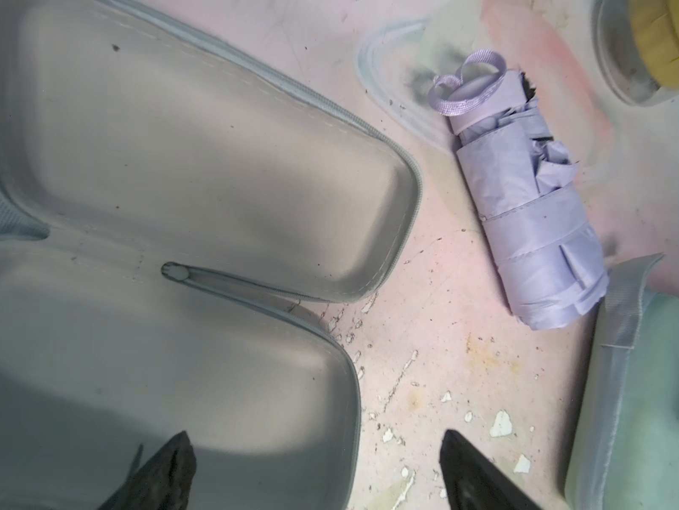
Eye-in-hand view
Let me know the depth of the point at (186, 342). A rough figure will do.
0.13 m
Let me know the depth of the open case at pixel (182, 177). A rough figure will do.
0.14 m
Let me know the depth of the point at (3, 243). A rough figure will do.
0.10 m
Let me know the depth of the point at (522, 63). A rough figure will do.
0.25 m
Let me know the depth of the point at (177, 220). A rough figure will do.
0.14 m
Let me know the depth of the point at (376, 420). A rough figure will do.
0.17 m
